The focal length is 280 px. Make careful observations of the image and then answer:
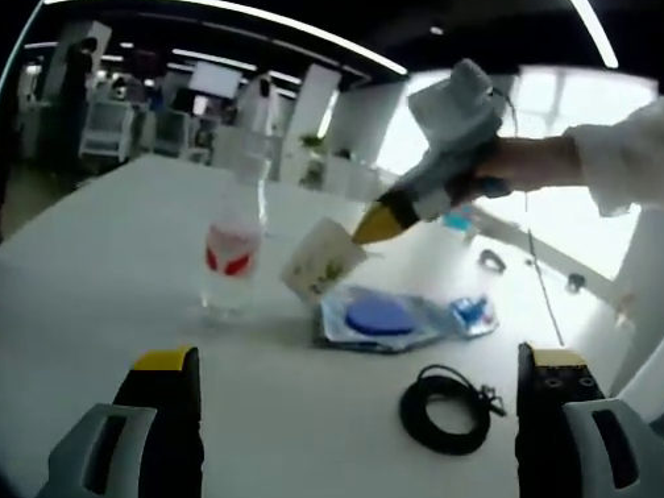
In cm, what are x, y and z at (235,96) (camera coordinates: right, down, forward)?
(-117.1, -175.6, 279.7)

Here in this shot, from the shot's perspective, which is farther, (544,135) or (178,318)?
(544,135)

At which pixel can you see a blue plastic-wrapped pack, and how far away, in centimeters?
(384, 319), 37.6 centimeters

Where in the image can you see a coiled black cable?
(445,409)

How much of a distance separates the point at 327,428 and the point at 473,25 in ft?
11.891

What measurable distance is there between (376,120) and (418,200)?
4965mm

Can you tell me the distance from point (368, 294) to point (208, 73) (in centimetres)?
336.5

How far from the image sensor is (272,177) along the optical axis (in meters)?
1.681

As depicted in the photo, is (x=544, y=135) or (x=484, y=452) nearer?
(x=484, y=452)

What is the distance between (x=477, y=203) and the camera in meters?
2.628

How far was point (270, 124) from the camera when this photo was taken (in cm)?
251.8

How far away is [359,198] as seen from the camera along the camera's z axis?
1.839 m

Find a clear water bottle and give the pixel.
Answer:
(235, 247)

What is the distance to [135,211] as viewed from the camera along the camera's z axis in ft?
1.442

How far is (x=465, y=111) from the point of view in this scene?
200 millimetres

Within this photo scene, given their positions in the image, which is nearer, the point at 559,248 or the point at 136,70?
the point at 559,248

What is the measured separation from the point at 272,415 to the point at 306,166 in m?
3.652

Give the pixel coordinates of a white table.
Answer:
(75, 302)

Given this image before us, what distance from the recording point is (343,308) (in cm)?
37.5

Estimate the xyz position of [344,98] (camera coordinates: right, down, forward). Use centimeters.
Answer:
(24.1, -333.2, 556.4)

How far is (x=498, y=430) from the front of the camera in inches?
8.79
